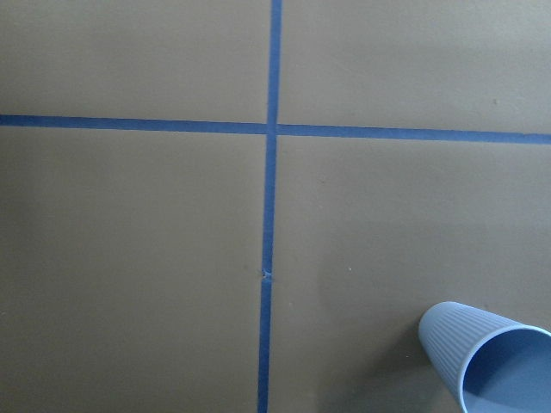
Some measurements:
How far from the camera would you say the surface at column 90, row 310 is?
0.362 metres.
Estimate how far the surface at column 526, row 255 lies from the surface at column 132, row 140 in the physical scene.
0.378 metres.
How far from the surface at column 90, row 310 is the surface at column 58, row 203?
0.100 metres.
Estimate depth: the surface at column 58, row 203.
0.357 metres.
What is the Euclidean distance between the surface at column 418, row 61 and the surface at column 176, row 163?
0.238 metres.
